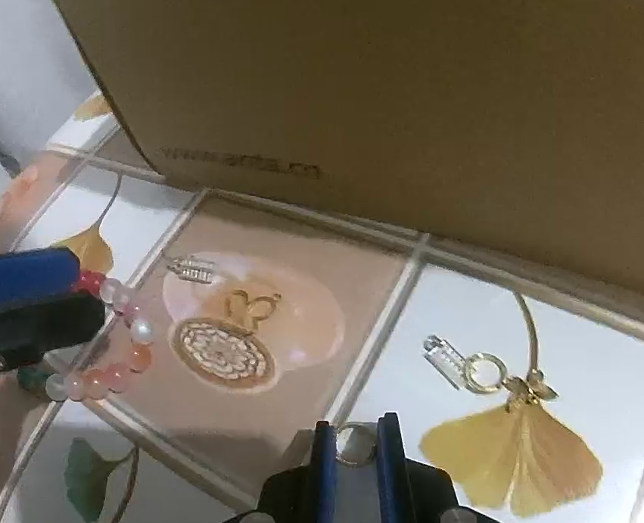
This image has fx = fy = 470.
(1) What is the distance between pixel <286, 282> and pixel <622, 68>, measured point to point (cm)? Digits only.
Solution: 12.5
(2) depth of pixel <286, 282>
Answer in cm. Digits only.
Solution: 16.4
(3) Tell me which of pixel <559, 76> and pixel <147, 105> sits nearer to the lens.
Solution: pixel <559, 76>
(4) Is pixel <169, 506> less than 20 centimeters out from the lens?
Solution: yes
(5) Estimate how far from the lens pixel <203, 141> is. Answer in cm. Digits only.
Solution: 17.4
(6) Pixel <42, 272> — depth (cm)? Digits only.
Solution: 14.1
(7) Can you tell how far pixel <622, 68> is from the camera (cm)? Digits only.
Solution: 8.0
